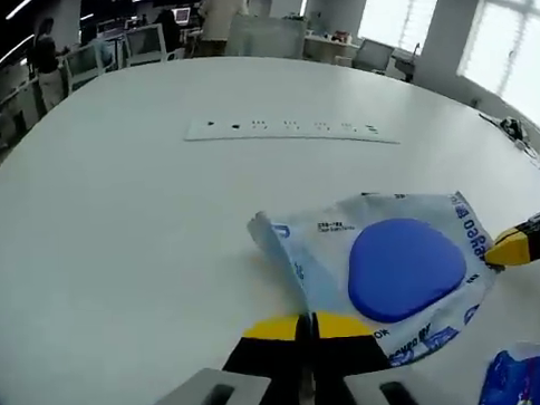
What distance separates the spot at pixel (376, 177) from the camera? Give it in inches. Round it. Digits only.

9

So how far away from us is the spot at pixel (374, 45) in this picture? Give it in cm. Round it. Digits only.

221

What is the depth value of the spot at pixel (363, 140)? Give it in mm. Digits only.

291

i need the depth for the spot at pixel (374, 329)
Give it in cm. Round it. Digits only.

11

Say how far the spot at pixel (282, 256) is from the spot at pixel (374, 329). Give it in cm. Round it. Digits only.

7

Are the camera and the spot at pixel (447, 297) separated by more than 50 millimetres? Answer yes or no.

Yes.

